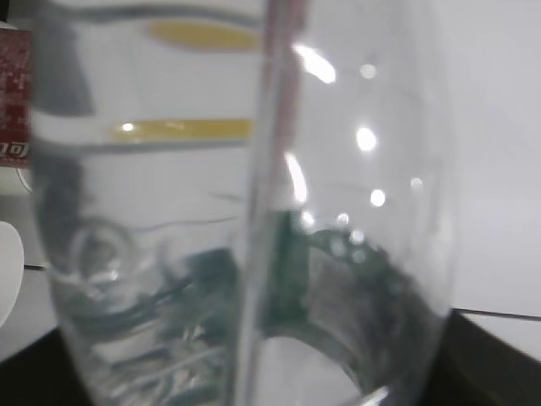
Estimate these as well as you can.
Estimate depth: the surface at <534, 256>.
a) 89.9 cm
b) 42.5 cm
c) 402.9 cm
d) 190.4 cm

b)

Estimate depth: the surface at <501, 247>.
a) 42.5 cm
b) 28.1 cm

a)

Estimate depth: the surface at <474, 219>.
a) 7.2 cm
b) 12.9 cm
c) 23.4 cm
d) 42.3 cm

d)

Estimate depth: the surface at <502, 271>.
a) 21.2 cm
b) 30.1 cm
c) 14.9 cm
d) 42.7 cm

d)

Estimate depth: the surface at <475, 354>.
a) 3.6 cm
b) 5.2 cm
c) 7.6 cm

c)

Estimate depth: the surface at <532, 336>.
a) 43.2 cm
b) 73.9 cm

a)

